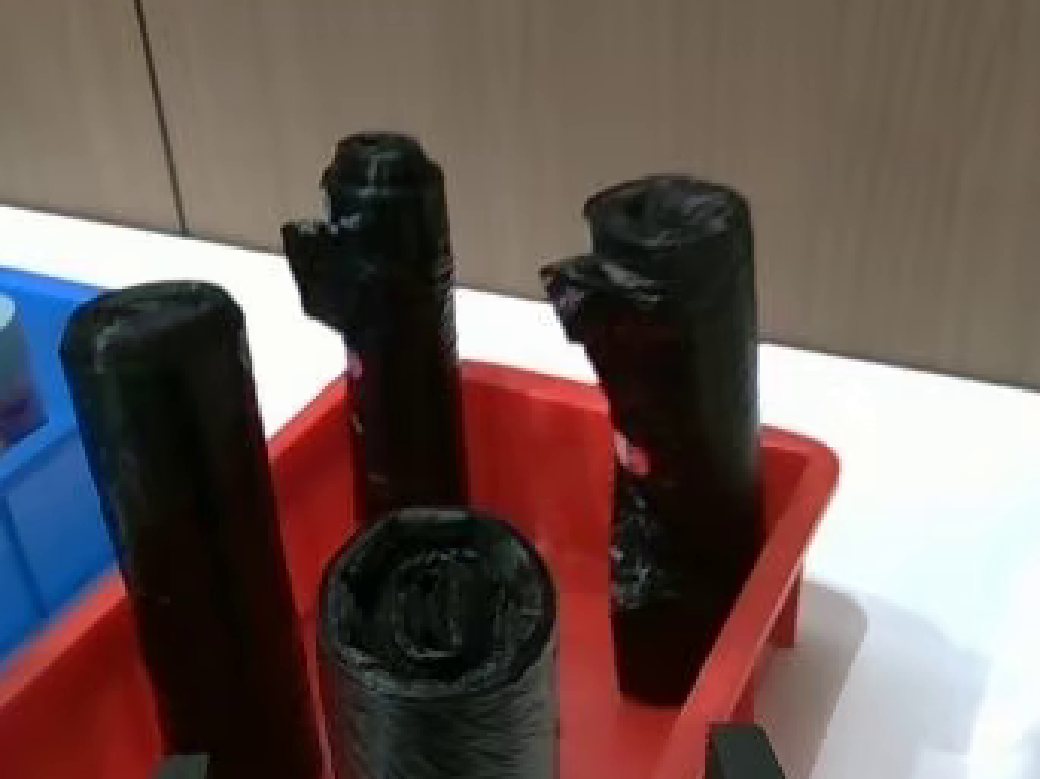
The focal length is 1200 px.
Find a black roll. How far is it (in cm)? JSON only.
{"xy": [433, 619], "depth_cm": 19.7}
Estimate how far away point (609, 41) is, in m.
0.541
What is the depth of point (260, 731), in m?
0.339
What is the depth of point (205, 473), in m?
0.295
